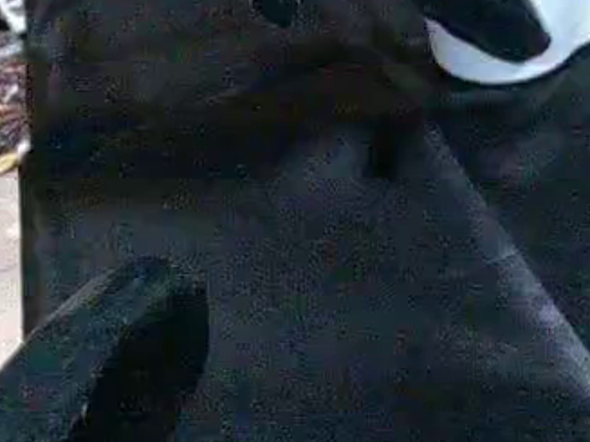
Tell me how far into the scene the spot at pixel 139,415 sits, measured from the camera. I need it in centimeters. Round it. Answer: 8 cm
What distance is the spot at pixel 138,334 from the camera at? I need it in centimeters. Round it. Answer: 8 cm
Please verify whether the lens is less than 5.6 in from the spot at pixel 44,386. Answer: yes
